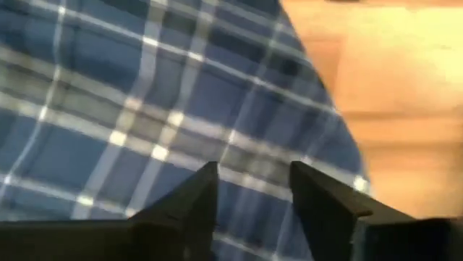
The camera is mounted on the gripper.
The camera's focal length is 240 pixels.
**What's the range from the camera to the plaid cloth at (x=155, y=86), in cm? Just the number.**
10.6

**tell me up or down in the wrist image to point at the plaid cloth at (x=155, y=86)**
up

**side-to-side offset of the plaid cloth at (x=155, y=86) from fingertips
Give it in cm. Just the number. Count left as positive.**
+4.7

